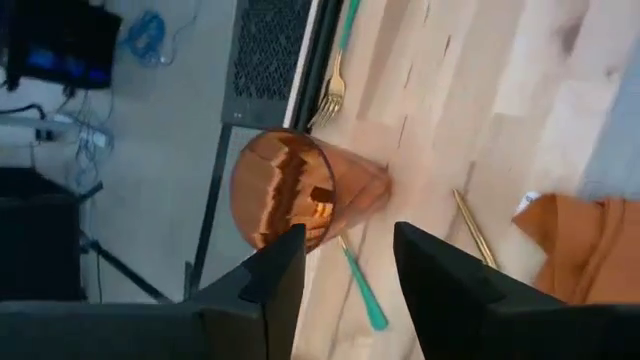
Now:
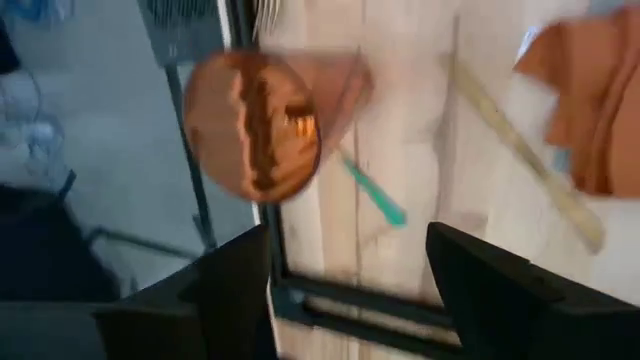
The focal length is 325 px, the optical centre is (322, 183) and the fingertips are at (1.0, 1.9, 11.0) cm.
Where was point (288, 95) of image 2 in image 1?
[319, 179]
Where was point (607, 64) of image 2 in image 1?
[589, 240]
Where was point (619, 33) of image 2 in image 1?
[600, 217]
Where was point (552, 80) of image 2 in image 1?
[542, 240]
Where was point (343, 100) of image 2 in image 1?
[360, 197]
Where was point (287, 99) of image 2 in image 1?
[317, 181]
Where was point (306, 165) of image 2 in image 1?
[311, 239]
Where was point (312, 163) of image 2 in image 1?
[317, 238]
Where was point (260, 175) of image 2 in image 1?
[271, 233]
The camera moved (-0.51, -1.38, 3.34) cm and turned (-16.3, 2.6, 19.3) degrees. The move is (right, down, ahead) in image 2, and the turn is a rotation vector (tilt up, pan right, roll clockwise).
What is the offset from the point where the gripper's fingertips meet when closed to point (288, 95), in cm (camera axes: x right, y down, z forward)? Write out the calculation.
In image 1: (319, 179)
Lens distortion: small
With the camera's turn undone = (319, 179) rotated by (16.3, -2.6, -19.3) degrees = (287, 89)
Parallax in y = 89 - 95 = -6 px, too small to triangulate
Estimated depth ≈ 16.2 cm
Right of the camera = (x - centre x) * depth / focal length = (288 - 322) * 16.2 / 325 = -1.7 cm
Down from the camera = (y - centre y) * depth / focal length = (95 - 183) * 16.2 / 325 = -4.4 cm
From the fingertips = (right, down, depth) - fingertips = (-1.7, -4.4, 16.2) - (1.0, 1.9, 11.0) = (-2.7, -6.3, 5.2) cm
Between the fingers? no
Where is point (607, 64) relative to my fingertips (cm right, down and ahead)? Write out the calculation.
In image 1: (589, 240)
Lens distortion: small
With the camera's turn undone = (589, 240) rotated by (16.3, -2.6, -19.3) degrees = (561, 60)
Parallax in x = 561 - 607 = -46 px
Pixels from centre = 561 - 322 = 239 px
Depth = (focal length * move right - pixels from centre * move ahead) / parallax = (325 * (-0.51) - 239 * 3.34) / (-46) = (-165.75 - 798.26) / (-46) = -964.01 / (-46) = 21.0 cm
Right of the camera ≈ 18.7 cm
Down from the camera ≈ -7.8 cm
From the fingertips = (right, down, depth) - fingertips = (18.7, -7.8, 21.0) - (1.0, 1.9, 11.0) = (17.7, -9.7, 10.0) cm
Between the fingers? no
